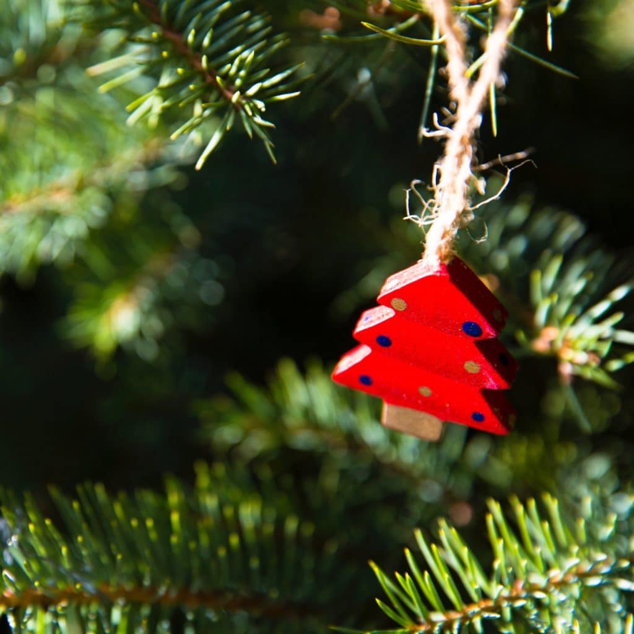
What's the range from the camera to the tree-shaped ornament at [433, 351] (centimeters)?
roughly 22.2 centimeters
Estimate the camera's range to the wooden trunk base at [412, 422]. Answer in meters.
roughly 0.245 meters
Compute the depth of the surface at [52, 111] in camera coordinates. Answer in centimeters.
roughly 29.4 centimeters
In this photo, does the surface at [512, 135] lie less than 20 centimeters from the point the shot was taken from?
no
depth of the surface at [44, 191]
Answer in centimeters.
roughly 28.4 centimeters
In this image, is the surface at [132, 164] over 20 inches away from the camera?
no
